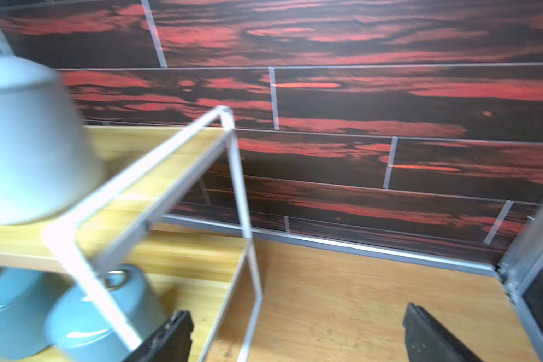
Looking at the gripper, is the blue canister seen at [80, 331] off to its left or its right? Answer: Left
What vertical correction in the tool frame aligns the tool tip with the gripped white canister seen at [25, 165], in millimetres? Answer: 35 millimetres up
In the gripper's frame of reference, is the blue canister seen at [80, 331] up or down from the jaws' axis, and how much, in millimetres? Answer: 99 millimetres down
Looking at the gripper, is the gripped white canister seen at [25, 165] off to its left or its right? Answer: Left
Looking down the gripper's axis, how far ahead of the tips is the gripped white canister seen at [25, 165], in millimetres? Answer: Approximately 67 millimetres
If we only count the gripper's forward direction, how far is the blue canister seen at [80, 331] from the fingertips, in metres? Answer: Approximately 0.060 metres
